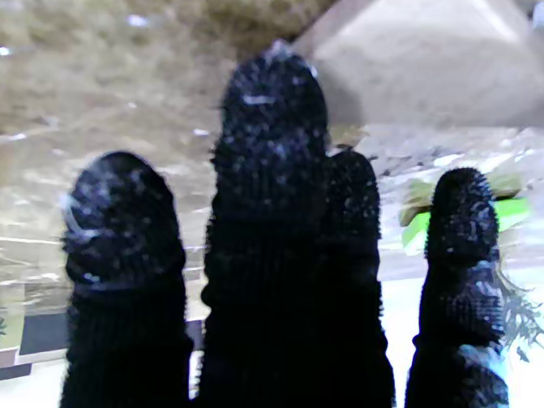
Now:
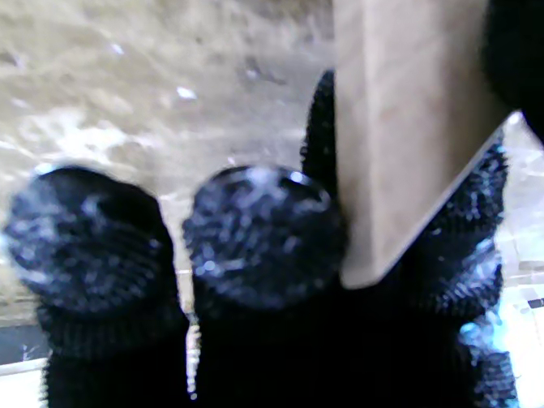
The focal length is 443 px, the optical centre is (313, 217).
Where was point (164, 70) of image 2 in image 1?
[176, 117]
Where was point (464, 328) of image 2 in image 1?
[463, 346]
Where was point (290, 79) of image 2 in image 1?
hidden
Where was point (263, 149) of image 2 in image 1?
hidden
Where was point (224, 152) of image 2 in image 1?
hidden
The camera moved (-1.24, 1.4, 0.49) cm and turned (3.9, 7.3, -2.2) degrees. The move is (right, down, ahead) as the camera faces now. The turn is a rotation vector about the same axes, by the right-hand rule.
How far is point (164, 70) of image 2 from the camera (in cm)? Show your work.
In image 1: (176, 117)
Lens distortion: small
Corrected for the turn = (176, 117) rotated by (-3.9, -7.3, 2.2) degrees = (117, 138)
Shift in y = 138 - 70 = 68 px
Pixels from centre = 138 - 217 = -79 px
Depth = (focal length * move down - pixels from centre * move ahead) / shift = (443 * 1.4 - (-79) * 0.49) / 68 = (620.2 - (-38.71)) / 68 = 658.91 / 68 = 9.7 cm
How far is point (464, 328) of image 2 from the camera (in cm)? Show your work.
In image 1: (463, 346)
Lens distortion: small
Corrected for the turn = (463, 346) rotated by (-3.9, -7.3, 2.2) degrees = (399, 379)
Shift in x = 399 - 464 = -65 px
Pixels from centre = 399 - 313 = 86 px
Depth = (focal length * move right - pixels from centre * move ahead) / shift = (443 * (-1.24) - 86 * 0.49) / (-65) = (-549.32 - 42.14) / (-65) = -591.46 / (-65) = 9.1 cm
